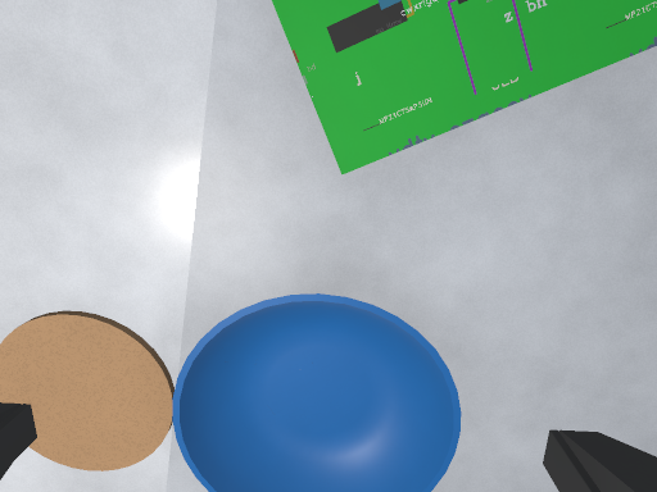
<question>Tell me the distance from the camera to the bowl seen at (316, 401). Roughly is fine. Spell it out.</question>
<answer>Twenty centimetres.</answer>
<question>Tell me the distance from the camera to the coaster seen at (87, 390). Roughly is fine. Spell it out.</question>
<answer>Twenty centimetres.</answer>
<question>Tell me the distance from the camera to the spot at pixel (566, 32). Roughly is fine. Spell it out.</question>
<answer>Fourteen centimetres.</answer>
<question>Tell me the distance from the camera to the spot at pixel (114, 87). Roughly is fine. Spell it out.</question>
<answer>Seventeen centimetres.</answer>
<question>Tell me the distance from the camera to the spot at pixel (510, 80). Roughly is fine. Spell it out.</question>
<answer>Fifteen centimetres.</answer>
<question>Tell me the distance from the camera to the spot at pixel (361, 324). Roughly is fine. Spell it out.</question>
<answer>Eighteen centimetres.</answer>
